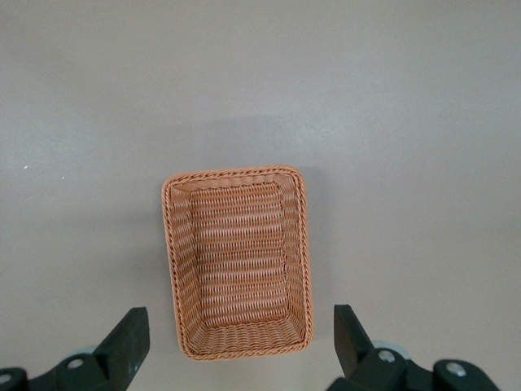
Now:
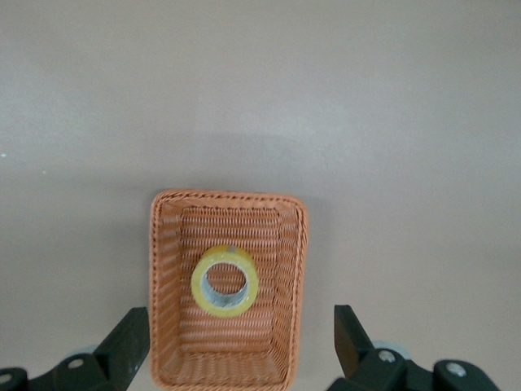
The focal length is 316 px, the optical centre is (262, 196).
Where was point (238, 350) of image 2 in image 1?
[259, 319]
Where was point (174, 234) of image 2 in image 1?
[185, 216]
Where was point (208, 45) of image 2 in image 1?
[194, 42]
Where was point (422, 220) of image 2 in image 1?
[412, 175]
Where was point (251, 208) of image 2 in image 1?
[252, 184]
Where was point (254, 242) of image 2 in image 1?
[259, 215]
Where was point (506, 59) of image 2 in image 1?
[469, 14]
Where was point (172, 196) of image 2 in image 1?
[179, 180]
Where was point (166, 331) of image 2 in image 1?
[189, 307]
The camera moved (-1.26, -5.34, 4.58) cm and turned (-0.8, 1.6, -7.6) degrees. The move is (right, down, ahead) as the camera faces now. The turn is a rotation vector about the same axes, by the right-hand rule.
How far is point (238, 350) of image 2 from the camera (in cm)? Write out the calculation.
In image 1: (259, 319)
Lens distortion: small
Corrected for the turn = (259, 319) rotated by (0.8, -1.6, 7.6) degrees = (234, 312)
Shift in y = 312 - 350 = -38 px
Pixels from centre = 312 - 196 = 116 px
Depth = (focal length · move down - pixels from centre · move ahead) / shift = (316 · (-5.34) - 116 · 4.58) / (-38) = (-1687.44 - 531.28) / (-38) = -2218.72 / (-38) = 58.4 cm
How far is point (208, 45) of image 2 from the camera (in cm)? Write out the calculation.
In image 1: (194, 42)
Lens distortion: small
Corrected for the turn = (194, 42) rotated by (0.8, -1.6, 7.6) degrees = (206, 27)
Shift in y = 27 - 45 = -18 px
Pixels from centre = 27 - 196 = -169 px
Depth = (focal length · move down - pixels from centre · move ahead) / shift = (316 · (-5.34) - (-169) · 4.58) / (-18) = (-1687.44 - (-774.02)) / (-18) = -913.42 / (-18) = 50.7 cm
